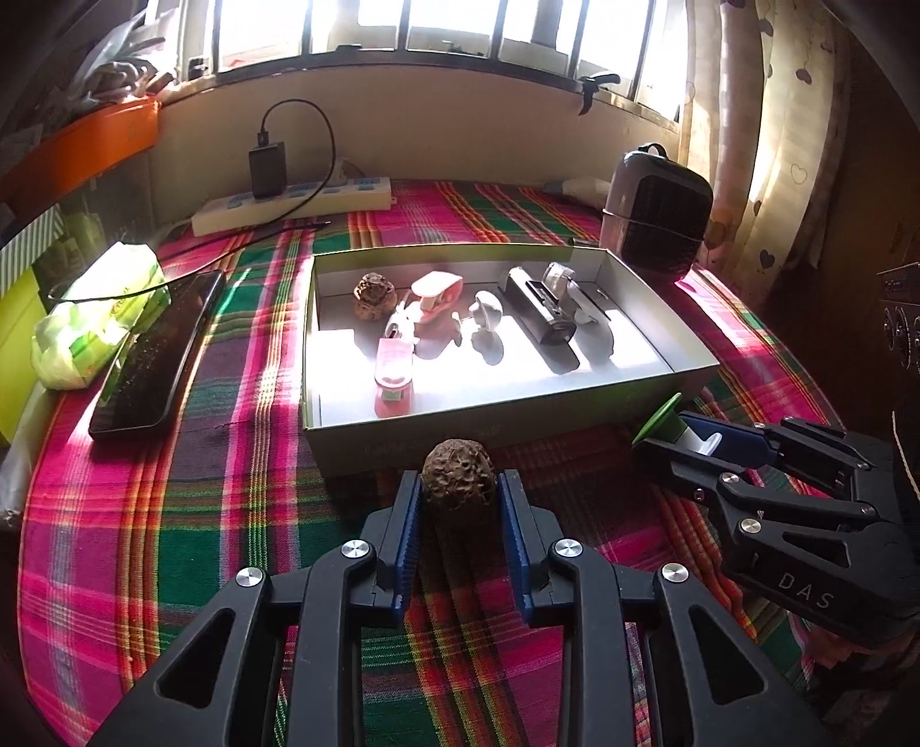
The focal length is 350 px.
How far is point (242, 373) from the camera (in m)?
0.184
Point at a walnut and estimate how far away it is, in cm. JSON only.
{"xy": [458, 476], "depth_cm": 11.1}
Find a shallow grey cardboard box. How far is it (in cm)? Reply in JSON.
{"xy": [375, 442], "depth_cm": 13.6}
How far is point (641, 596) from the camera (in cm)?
6.3
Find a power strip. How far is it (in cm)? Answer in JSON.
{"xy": [368, 193], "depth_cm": 35.3}
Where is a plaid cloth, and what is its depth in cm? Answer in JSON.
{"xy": [187, 525], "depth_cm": 11.9}
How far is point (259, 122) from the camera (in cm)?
33.3
